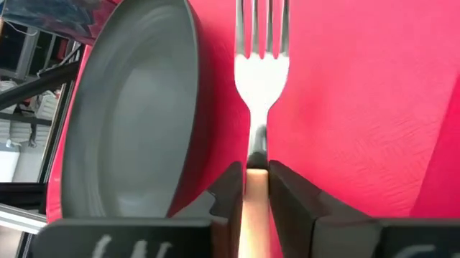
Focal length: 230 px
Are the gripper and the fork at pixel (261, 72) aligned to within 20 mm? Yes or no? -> No.
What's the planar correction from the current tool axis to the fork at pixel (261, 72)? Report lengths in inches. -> 0.1 in right, 1.7 in up.
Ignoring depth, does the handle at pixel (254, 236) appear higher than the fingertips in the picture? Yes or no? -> No.
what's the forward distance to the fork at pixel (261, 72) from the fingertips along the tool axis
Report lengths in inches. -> Around 0.6 in.
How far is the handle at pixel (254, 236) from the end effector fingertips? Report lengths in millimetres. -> Around 30 mm.
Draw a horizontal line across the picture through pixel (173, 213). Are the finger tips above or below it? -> Above.
